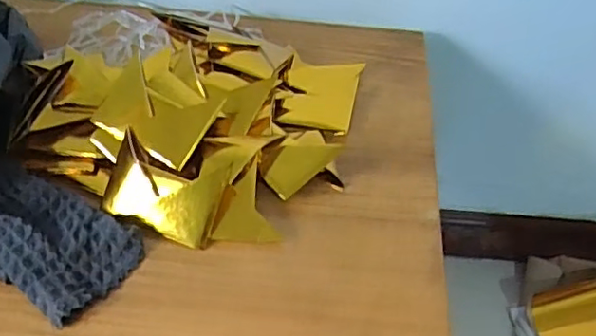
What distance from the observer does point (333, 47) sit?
2.268 feet

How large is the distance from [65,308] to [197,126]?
0.177 metres

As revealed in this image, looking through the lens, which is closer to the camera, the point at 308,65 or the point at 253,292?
the point at 253,292

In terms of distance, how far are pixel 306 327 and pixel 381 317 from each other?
0.057 m

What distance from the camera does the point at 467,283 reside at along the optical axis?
3.448 ft

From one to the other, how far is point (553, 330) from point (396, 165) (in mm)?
607

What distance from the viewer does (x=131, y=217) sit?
49.8cm

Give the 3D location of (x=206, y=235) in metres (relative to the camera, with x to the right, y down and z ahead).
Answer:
(-0.074, 0.055, 0.492)

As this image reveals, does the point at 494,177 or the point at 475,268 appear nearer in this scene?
the point at 494,177

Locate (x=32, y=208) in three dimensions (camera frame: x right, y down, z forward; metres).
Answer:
(-0.217, 0.033, 0.495)

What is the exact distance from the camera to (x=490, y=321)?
0.983 metres

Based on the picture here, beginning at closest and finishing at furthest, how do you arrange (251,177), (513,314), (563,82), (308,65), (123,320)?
(123,320) → (251,177) → (308,65) → (563,82) → (513,314)

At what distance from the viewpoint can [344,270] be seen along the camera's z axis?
0.478m

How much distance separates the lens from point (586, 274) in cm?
101.2

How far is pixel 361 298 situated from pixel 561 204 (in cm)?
61.8

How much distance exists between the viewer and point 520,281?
3.314ft

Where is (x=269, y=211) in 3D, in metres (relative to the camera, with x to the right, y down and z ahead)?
(-0.025, 0.037, 0.515)

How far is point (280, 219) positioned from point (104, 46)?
0.305 m

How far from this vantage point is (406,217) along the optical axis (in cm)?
51.7

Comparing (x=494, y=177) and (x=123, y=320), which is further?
(x=494, y=177)

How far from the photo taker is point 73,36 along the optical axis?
2.246 ft

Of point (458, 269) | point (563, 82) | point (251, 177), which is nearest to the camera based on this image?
point (251, 177)

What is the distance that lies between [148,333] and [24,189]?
17.4 centimetres
